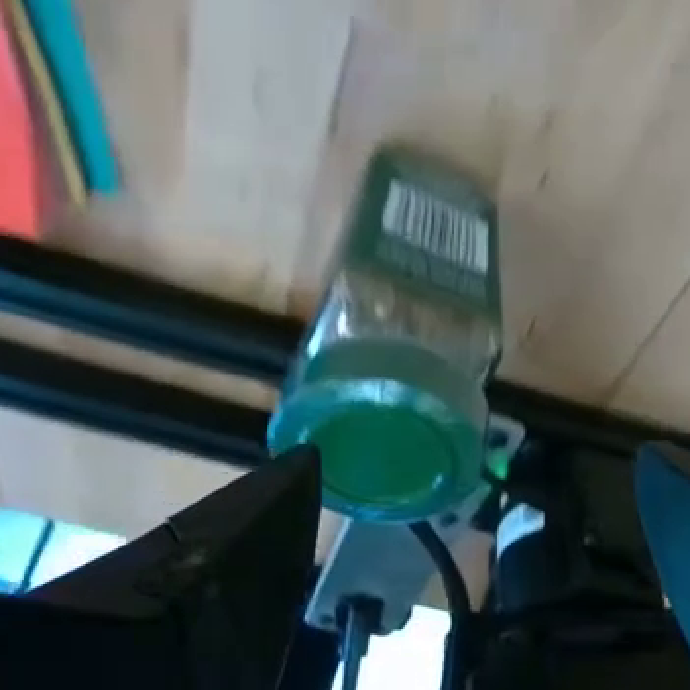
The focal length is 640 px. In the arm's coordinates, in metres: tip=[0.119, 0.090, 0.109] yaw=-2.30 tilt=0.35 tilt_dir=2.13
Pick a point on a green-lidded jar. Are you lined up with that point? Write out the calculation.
Green-lidded jar: at (384, 402)
Spot straight below the gripper: (487, 303)
Gap right in the picture: about -0.019 m
Gap up in the picture: about 0.000 m
Picture right, in the arm's axes = (cos(yaw), sin(yaw)) = (cos(-2.30), sin(-2.30)) = (-0.666, -0.746)
Picture up, in the arm's axes = (-sin(yaw), cos(yaw)) = (0.746, -0.666)
Move = gap right * picture right + gap up * picture up = -0.019 * (-0.666, -0.746) + 0.000 * (0.746, -0.666) = (0.013, 0.014) m
New position = tip + move = (0.119, 0.090) + (0.013, 0.014) = (0.132, 0.104) m
Distance to move = sqrt(0.013^2 + 0.014^2) = 0.019 m
Lined up (within 0.02 m)? 0.019 < 0.02, so yes
